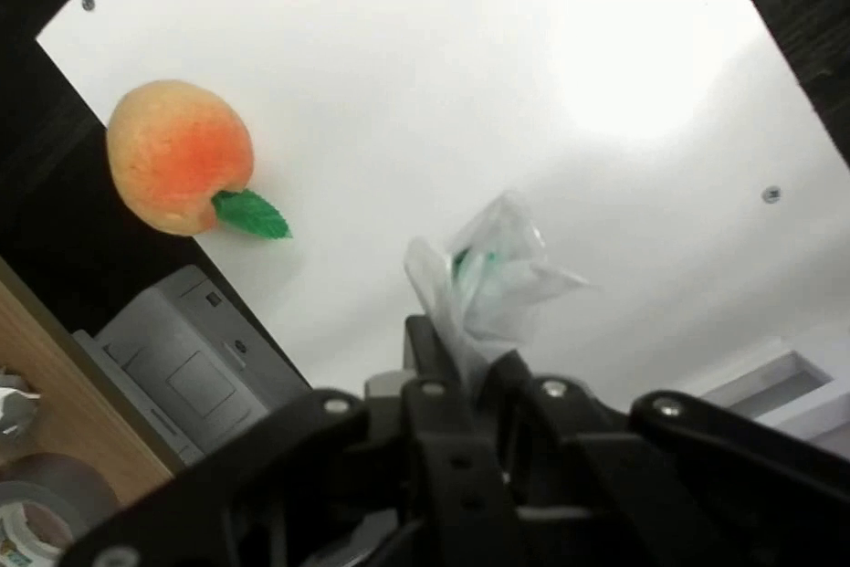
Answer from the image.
Do you know how wide the peach is? Answer in centimeters. Format: JSON
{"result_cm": 7.4}

